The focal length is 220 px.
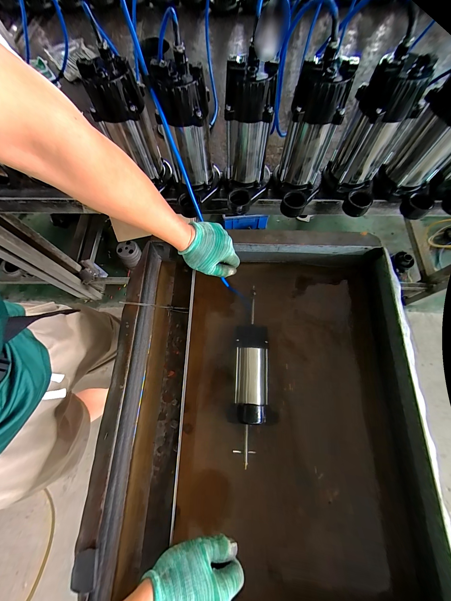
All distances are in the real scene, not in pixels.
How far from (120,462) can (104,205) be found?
0.449 metres

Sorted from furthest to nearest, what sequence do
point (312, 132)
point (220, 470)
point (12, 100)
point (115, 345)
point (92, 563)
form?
point (115, 345) → point (220, 470) → point (312, 132) → point (92, 563) → point (12, 100)

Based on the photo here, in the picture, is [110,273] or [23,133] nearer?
[23,133]

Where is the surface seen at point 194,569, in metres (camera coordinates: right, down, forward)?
(-0.040, 0.346, 0.286)

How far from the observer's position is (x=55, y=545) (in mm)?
954

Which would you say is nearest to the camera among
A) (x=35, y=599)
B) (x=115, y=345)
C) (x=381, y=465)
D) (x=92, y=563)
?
(x=92, y=563)

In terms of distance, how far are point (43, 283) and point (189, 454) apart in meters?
1.215

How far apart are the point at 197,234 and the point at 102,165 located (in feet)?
0.653

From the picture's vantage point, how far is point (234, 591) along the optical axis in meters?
0.294

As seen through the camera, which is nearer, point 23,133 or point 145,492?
point 23,133

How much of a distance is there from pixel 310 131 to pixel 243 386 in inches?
21.75

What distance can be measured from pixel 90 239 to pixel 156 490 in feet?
4.198

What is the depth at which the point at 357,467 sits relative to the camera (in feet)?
1.638

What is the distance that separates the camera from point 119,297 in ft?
4.368

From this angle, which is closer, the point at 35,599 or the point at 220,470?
the point at 220,470

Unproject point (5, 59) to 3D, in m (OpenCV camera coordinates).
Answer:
(-0.179, -0.196, 0.180)

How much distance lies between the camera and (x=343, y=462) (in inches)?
20.32

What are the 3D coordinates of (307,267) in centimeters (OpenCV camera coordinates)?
(22.8, -9.3, 61.8)

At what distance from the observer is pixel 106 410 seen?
1.347 ft

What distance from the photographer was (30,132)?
203mm

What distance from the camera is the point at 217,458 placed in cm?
56.5

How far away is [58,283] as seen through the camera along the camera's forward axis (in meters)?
1.091

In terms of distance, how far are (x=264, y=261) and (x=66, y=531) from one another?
1422mm
